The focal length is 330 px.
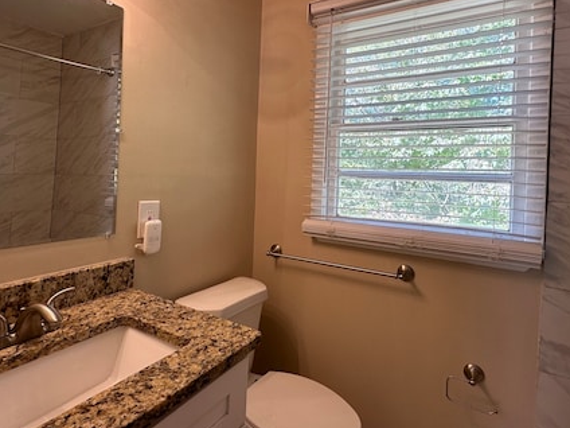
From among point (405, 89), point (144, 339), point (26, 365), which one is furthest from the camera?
point (405, 89)

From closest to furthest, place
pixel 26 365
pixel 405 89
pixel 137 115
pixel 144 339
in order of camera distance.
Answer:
pixel 26 365 < pixel 144 339 < pixel 137 115 < pixel 405 89

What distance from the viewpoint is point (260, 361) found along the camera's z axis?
1.87 metres

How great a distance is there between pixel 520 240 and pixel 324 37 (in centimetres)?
116

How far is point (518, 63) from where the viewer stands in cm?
115

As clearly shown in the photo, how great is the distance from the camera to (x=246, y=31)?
1.59 meters

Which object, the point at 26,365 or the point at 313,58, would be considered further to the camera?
the point at 313,58

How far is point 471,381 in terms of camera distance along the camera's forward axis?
134 cm

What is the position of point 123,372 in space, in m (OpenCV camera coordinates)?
(-0.44, 0.42, 0.94)

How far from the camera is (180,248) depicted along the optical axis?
1385mm

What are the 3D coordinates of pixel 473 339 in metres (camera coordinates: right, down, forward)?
(0.71, 0.46, 1.34)

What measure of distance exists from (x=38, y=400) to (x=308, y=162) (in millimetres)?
1254

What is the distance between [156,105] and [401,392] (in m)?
1.53

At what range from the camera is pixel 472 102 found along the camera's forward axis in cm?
124

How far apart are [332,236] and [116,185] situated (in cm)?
92

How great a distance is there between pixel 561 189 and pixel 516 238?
0.72ft

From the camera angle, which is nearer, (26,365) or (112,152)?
(26,365)

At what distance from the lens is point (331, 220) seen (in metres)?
1.56

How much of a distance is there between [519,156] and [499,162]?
0.06 metres

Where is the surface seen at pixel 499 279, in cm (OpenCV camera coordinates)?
(78, 23, 127)

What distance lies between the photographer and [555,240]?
1.18m

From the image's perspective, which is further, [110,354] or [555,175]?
[555,175]

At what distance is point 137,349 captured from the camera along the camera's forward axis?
3.09 feet
